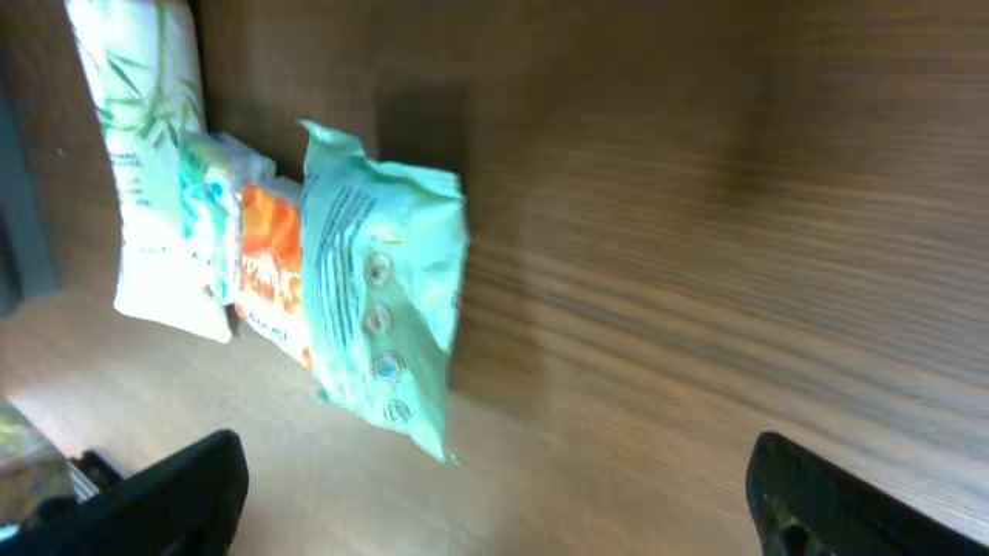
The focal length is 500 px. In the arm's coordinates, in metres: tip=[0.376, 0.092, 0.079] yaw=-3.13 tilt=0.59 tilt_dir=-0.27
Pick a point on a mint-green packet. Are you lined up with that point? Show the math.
Mint-green packet: at (387, 238)
Where the gripper would land: (633, 323)
Gap right in the picture ~ -0.071 m
Gap up in the picture ~ 0.026 m
Picture right, in the arm's axes = (cos(yaw), sin(yaw)) = (cos(-3.13), sin(-3.13)) = (-1.000, -0.012)
Picture up, in the arm's axes = (-sin(yaw), cos(yaw)) = (0.012, -1.000)
Move = gap right * picture right + gap up * picture up = -0.071 * (-1.000, -0.012) + 0.026 * (0.012, -1.000) = (0.071, -0.025) m
Goal = tip + move = (0.376, 0.092) + (0.071, -0.025) = (0.447, 0.067) m
Distance to move = sqrt(0.071**2 + (-0.025)**2) = 0.075 m
Lined up (within 0.02 m)? 0.075 >= 0.02, so no
